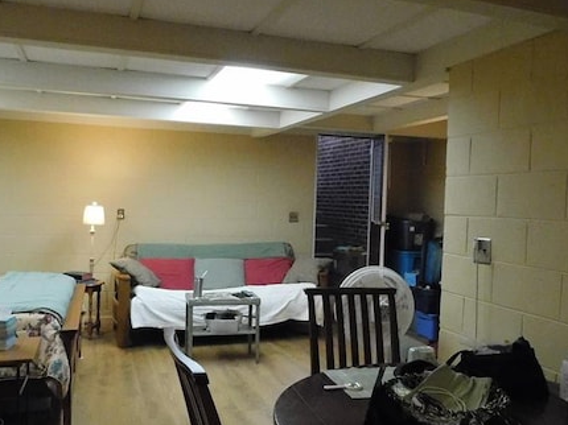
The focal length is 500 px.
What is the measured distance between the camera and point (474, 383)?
156 cm

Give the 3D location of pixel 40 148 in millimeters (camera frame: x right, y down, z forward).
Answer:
(-2493, -654, 5147)

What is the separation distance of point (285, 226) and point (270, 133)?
3.72 ft

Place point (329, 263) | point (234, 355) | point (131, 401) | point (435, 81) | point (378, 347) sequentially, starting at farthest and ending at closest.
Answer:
point (329, 263) → point (234, 355) → point (131, 401) → point (435, 81) → point (378, 347)

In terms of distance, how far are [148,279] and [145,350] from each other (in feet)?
2.21

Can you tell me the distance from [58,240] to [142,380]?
2.15 meters

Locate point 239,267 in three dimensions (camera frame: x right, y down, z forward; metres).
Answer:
(-0.48, 0.59, 5.43)

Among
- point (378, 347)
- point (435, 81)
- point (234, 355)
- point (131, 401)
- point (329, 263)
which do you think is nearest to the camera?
point (378, 347)

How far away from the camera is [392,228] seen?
5.84 meters

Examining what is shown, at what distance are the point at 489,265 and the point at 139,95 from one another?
2505mm

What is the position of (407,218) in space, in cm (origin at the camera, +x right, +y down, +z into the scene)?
(143, 7, 587)

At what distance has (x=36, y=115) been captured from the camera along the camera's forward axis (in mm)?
5041

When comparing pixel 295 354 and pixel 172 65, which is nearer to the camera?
pixel 172 65

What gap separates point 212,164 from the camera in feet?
18.7

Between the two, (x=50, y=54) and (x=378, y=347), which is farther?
(x=50, y=54)

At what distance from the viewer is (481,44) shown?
2.35m

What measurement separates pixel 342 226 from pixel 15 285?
3623mm

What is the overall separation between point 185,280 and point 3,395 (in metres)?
2.66

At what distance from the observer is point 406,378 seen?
1659 millimetres

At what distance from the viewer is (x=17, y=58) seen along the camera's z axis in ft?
10.5

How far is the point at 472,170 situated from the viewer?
96.6 inches

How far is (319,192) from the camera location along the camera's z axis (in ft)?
20.0

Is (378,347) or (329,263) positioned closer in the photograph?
(378,347)
